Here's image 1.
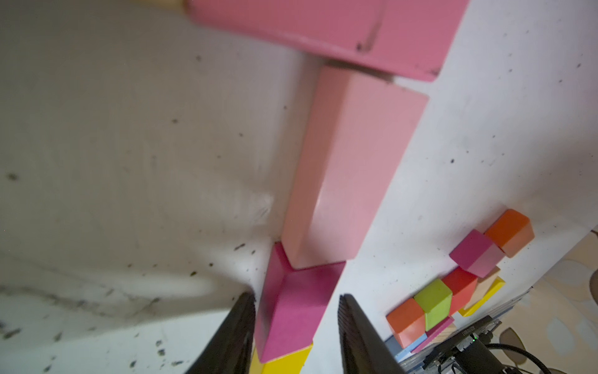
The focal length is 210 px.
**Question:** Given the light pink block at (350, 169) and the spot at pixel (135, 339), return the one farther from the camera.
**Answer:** the spot at pixel (135, 339)

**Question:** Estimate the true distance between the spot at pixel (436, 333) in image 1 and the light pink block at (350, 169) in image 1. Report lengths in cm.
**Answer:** approx. 28.8 centimeters

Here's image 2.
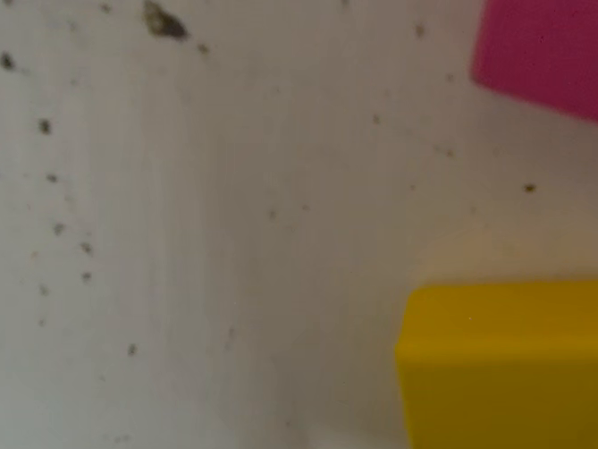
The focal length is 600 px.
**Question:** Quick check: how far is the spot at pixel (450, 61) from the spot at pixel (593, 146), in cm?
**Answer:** approx. 1.9 centimeters

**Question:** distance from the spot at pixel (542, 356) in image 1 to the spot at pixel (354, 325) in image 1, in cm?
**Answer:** approx. 86.7 centimeters

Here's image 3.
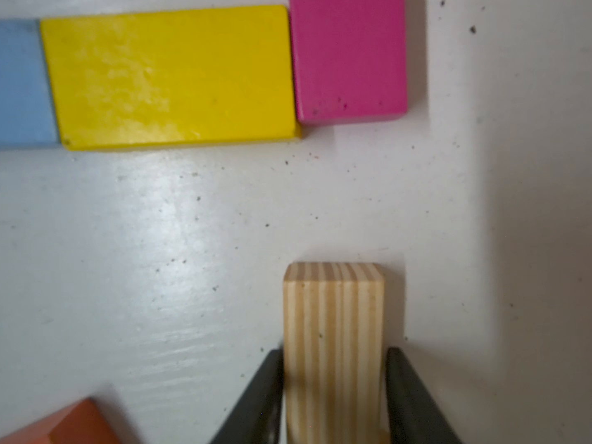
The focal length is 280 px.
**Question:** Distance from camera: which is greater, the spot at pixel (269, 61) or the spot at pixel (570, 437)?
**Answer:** the spot at pixel (570, 437)

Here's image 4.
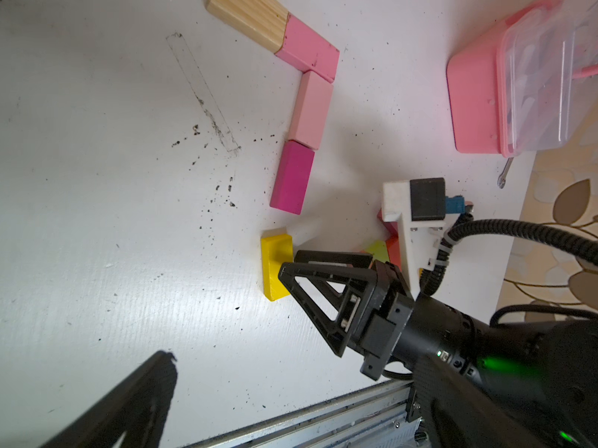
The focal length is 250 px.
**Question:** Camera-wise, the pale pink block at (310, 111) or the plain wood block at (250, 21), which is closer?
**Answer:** the plain wood block

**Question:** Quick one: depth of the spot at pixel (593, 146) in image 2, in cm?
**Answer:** approx. 6.4 centimeters

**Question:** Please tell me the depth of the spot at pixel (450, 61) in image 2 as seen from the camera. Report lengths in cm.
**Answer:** approx. 6.7 centimeters

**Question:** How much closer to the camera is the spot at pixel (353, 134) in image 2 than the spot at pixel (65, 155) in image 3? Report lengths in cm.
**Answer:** 2.0 centimeters

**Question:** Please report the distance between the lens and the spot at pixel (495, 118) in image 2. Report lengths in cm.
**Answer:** approx. 6.7 centimeters

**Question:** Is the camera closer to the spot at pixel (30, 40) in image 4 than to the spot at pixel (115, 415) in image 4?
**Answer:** no

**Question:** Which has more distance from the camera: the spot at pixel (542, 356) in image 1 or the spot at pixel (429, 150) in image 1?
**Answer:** the spot at pixel (542, 356) in image 1

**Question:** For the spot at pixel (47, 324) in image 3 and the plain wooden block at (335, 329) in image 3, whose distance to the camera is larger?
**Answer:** the spot at pixel (47, 324) in image 3

